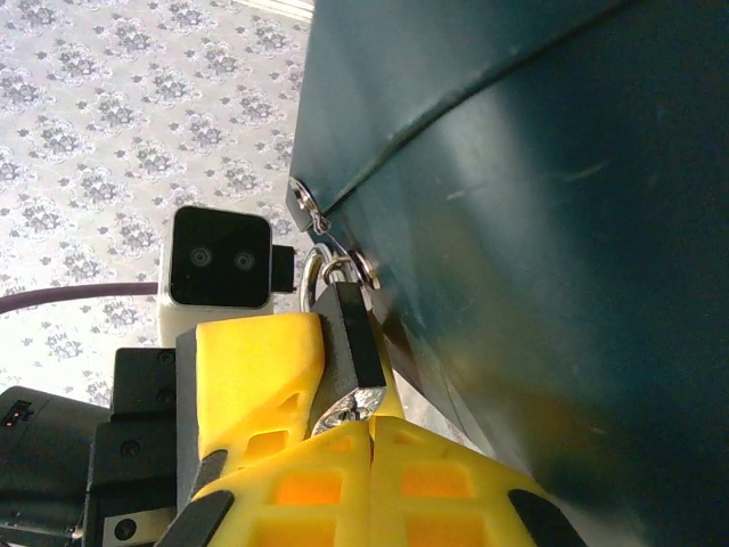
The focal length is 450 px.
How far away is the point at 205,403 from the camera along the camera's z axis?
103 mm

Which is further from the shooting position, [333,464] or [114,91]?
[114,91]

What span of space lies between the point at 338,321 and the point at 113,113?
70.8cm

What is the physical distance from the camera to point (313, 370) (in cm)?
10.1

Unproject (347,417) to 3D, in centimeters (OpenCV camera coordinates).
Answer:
(-0.4, 3.3, 10.2)

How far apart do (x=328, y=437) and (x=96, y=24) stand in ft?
2.61

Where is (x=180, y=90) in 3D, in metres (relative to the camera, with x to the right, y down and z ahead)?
(-0.282, -0.279, 0.670)

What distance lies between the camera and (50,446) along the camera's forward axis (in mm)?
186

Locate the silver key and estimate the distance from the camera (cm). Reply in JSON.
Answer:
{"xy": [367, 401], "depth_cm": 9.8}

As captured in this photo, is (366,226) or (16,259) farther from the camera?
(16,259)

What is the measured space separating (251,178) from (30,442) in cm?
55.0

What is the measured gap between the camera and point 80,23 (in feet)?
2.12

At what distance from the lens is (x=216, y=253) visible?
0.19 metres

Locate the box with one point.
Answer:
(547, 228)

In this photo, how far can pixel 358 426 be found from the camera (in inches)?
3.38

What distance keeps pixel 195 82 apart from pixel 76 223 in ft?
0.90

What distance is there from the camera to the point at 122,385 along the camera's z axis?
0.15 meters

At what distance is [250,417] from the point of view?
0.327 ft

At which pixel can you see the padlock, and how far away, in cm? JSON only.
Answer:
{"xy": [347, 331], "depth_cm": 9.8}

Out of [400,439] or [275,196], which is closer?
[400,439]
